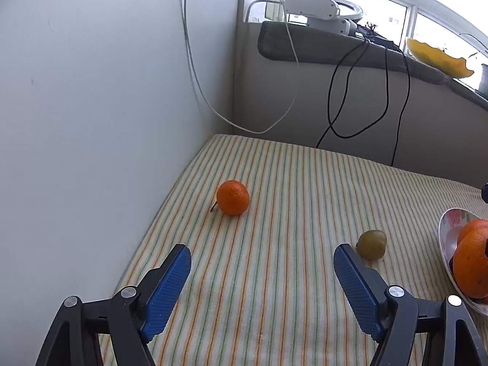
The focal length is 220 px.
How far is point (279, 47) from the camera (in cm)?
37.1
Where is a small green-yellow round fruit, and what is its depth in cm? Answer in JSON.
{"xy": [372, 243], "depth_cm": 20.1}
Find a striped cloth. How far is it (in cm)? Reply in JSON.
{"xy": [261, 334], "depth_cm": 14.9}
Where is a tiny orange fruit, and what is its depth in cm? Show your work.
Pixel: (233, 197)
Endpoints: (232, 180), (232, 215)
Size in the image = 215 - 180 = 35 px
Actual size ≈ 3.7 cm
Distance from the camera = focal length × actual size / size in the image = 220 × 3.7 / 35 = 23.3 cm
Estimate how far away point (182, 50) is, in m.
0.21
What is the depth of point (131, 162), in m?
0.17
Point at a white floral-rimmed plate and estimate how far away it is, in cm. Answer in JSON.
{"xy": [450, 223], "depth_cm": 22.2}
